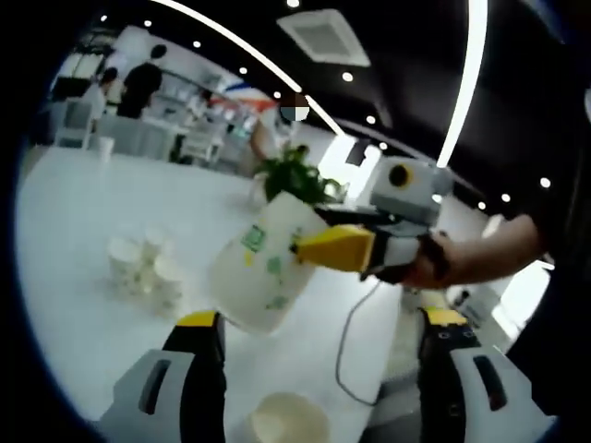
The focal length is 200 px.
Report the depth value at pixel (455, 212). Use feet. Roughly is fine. approximately 14 ft
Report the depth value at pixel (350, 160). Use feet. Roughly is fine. approximately 7 ft
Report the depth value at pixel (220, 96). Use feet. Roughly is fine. approximately 11 ft
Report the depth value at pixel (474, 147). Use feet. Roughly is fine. approximately 8 ft
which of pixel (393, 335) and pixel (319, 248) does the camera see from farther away pixel (393, 335)
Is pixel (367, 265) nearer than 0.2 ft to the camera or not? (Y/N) N
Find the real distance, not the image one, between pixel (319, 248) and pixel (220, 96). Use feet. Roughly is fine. approximately 17 ft
